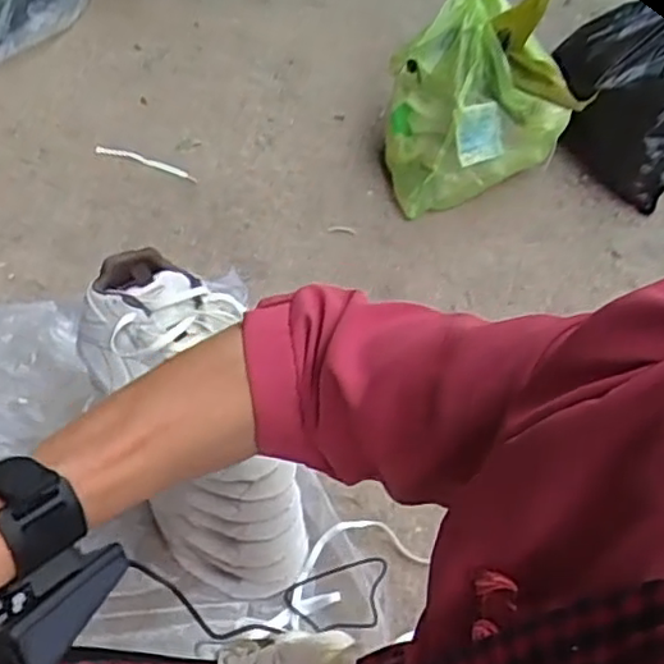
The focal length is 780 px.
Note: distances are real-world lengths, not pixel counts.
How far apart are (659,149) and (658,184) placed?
5.7 centimetres

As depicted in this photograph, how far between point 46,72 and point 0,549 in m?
1.097

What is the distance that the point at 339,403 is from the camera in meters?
0.380

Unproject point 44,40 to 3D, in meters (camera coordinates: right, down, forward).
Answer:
(-0.463, -0.469, 1.249)

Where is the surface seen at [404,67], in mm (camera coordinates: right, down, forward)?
(105, -382, 1133)

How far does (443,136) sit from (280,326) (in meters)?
0.802

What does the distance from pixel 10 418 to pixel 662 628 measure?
0.794m

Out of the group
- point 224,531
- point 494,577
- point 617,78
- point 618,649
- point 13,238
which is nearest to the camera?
point 618,649

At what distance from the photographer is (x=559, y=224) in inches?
47.17

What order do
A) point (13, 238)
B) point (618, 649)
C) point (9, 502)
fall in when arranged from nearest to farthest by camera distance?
point (618, 649) < point (9, 502) < point (13, 238)

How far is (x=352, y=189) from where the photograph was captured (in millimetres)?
1197

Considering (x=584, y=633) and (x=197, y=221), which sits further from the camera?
(x=197, y=221)

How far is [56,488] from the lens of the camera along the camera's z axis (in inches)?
12.92

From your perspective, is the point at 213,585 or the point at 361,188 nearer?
the point at 213,585

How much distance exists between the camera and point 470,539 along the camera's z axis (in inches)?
11.60

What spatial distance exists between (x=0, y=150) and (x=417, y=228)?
63.3 cm

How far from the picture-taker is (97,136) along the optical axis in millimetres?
1197

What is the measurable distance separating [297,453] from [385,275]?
707 mm

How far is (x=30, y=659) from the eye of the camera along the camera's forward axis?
331mm

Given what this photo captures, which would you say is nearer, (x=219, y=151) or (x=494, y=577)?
(x=494, y=577)

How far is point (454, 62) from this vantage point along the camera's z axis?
1.107 m

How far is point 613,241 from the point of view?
1.178m

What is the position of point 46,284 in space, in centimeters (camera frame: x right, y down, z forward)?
(-37.1, -6.2, 101.0)
